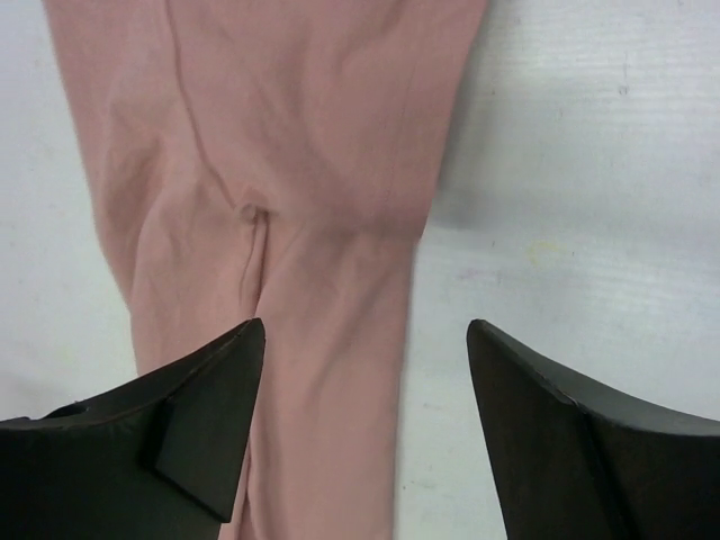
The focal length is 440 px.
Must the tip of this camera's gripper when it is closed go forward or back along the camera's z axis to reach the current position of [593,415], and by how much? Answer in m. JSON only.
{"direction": "back", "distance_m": 0.074}

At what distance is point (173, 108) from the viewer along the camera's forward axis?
0.806 ft

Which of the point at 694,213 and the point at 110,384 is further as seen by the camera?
the point at 110,384

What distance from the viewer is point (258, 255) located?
0.792 feet

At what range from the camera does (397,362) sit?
251 millimetres

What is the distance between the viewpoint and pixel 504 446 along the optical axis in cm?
11.2

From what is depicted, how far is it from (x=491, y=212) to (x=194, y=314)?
0.177 metres

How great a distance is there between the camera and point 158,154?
0.254m

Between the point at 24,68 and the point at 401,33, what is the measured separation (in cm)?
25.2

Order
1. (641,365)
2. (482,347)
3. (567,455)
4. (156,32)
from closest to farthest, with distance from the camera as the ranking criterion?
(567,455) < (482,347) < (641,365) < (156,32)

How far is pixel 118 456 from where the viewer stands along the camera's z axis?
0.211ft

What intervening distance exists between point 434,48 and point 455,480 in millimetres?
236

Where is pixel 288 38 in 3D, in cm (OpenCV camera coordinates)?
(-3.9, -11.5, 21.2)

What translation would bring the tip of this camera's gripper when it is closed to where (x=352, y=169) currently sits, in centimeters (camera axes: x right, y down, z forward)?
(-0.6, -6.9, 6.0)

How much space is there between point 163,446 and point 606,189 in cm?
19.1

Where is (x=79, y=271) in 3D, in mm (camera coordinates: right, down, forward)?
(-214, -4, 323)

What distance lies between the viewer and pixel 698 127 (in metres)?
0.172

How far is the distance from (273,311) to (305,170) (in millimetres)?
79

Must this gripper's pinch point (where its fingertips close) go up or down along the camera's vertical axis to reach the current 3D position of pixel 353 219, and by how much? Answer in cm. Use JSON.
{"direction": "up", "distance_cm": 4.6}

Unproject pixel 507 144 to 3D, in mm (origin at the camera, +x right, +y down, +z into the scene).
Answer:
(62, -59, 197)

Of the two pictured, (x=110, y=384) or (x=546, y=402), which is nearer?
(x=546, y=402)

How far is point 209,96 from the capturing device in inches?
9.27

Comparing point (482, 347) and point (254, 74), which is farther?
point (254, 74)

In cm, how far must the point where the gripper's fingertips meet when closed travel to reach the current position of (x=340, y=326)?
8.8

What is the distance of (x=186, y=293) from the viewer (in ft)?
0.854

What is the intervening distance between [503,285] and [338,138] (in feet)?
0.351

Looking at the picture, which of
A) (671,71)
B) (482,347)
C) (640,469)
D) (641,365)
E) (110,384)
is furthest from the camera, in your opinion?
(110,384)
